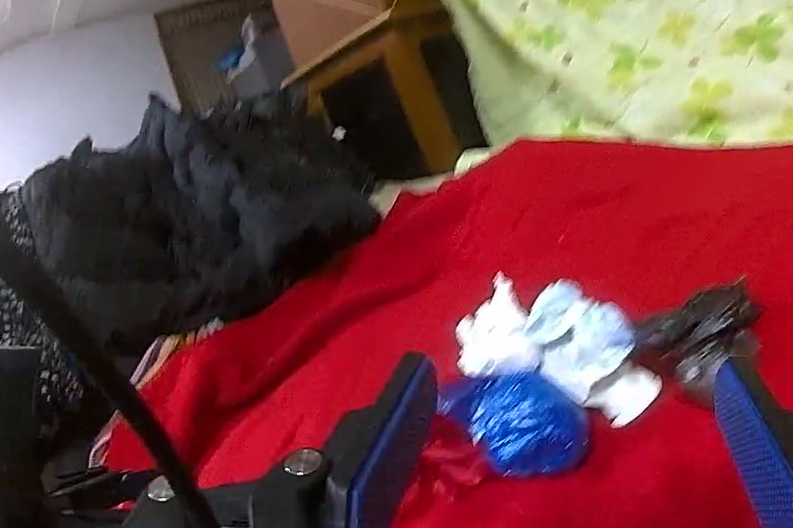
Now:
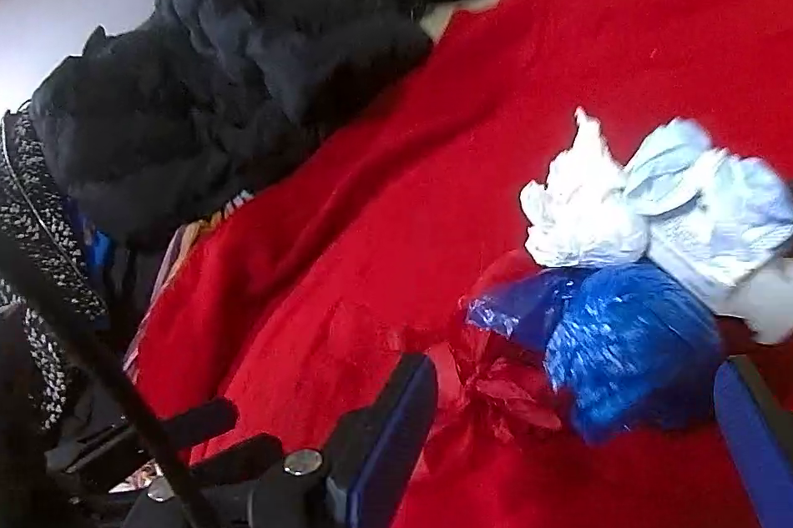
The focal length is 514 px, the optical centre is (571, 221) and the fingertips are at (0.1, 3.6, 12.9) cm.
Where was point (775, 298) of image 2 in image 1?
[625, 395]
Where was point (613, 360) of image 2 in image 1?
[519, 425]
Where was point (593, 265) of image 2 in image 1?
[503, 373]
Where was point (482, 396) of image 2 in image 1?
[425, 461]
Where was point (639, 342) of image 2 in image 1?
[530, 410]
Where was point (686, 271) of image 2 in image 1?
[563, 379]
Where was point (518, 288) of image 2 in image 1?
[452, 384]
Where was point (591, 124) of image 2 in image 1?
[505, 284]
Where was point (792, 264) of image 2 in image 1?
[639, 371]
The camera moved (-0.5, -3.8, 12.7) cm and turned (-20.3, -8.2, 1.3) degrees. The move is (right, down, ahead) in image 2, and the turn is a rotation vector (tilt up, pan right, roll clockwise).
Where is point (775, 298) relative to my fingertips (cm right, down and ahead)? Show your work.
Match in image 1: (625, 395)
Lens distortion: too large to triangulate
Depth ≈ 19.9 cm
Right of the camera ≈ 8.5 cm
Down from the camera ≈ 3.2 cm
From the fingertips = (right, down, depth) - fingertips = (8.5, 3.2, 19.9) - (0.1, 3.6, 12.9) = (8.4, -0.4, 7.0) cm
Would the fingertips close on that exact spot? no
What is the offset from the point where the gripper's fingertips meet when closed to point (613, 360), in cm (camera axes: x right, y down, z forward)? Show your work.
Match in image 1: (519, 425)
Lens distortion: too large to triangulate
Depth ≈ 17.3 cm
Right of the camera = (x - centre x) · depth / focal length = (613 - 571) · 17.3 / 514 = 1.4 cm
Down from the camera = (y - centre y) · depth / focal length = (360 - 221) · 17.3 / 514 = 4.7 cm
From the fingertips = (right, down, depth) - fingertips = (1.4, 4.7, 17.3) - (0.1, 3.6, 12.9) = (1.3, 1.1, 4.4) cm
Would the fingertips close on that exact spot? no
